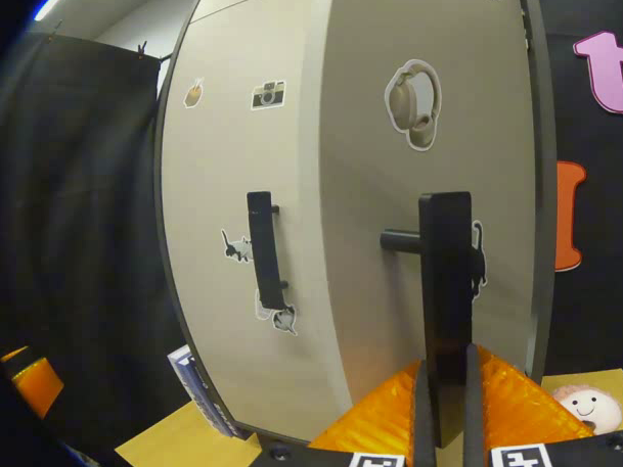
additional distance the spot at <563, 119> beyond the spot at <500, 366>: 47.6 cm.
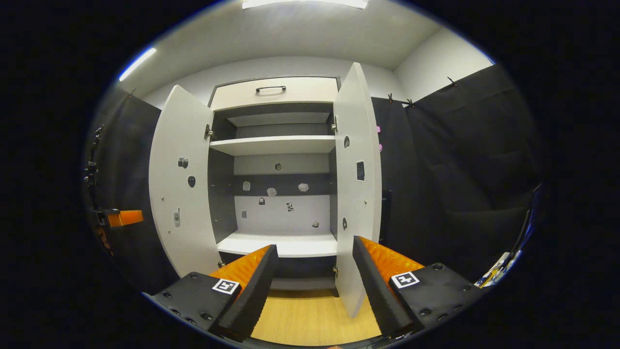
additional distance the spot at <410, 138> beyond the spot at <319, 225>: 21.7 cm.
